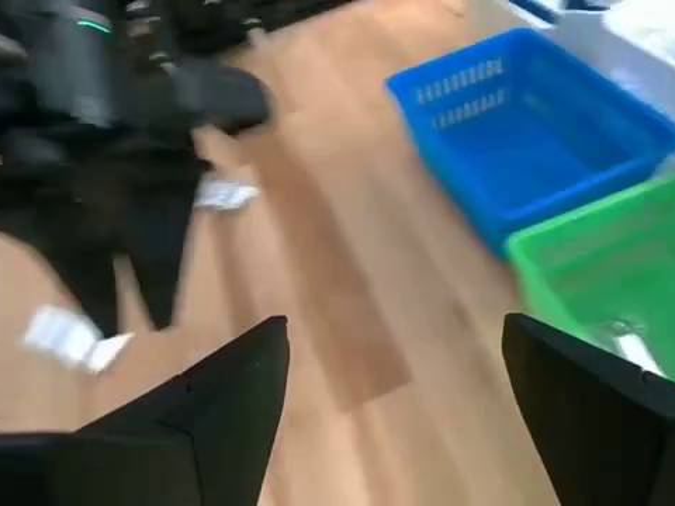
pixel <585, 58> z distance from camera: 0.279m
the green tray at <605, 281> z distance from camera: 0.243m
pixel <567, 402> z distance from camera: 0.077m
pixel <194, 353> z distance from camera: 0.282m
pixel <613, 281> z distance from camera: 0.242m
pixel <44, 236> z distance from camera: 0.214m
